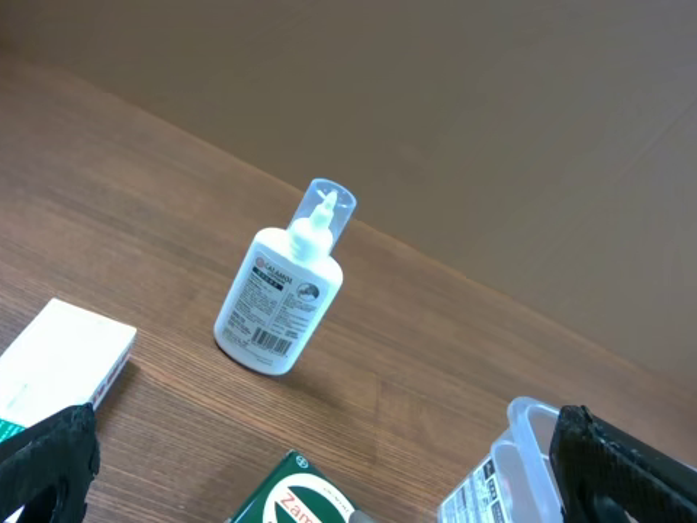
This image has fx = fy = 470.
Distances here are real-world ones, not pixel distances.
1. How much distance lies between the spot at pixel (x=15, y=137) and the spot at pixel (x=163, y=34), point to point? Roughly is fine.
22 centimetres
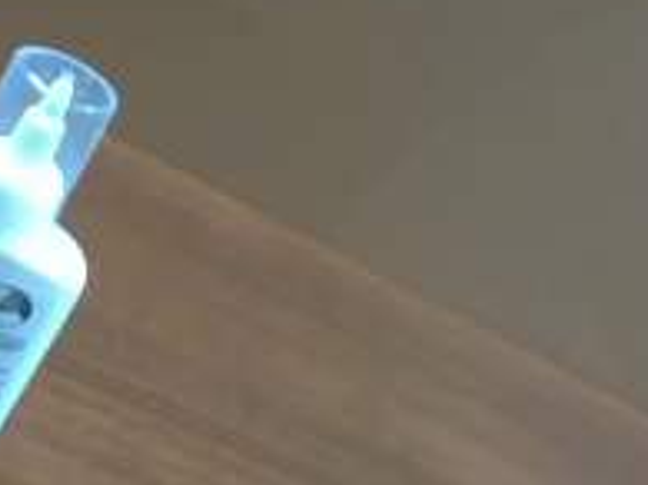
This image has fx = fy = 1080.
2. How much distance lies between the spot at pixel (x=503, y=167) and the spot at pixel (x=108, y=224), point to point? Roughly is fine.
24 centimetres
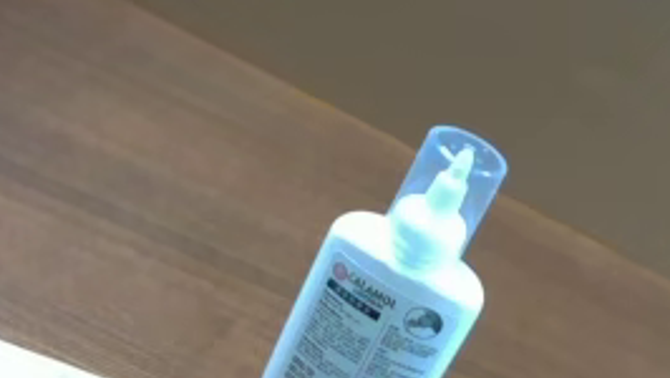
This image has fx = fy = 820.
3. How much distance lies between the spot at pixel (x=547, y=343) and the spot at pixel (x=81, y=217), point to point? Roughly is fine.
26 centimetres
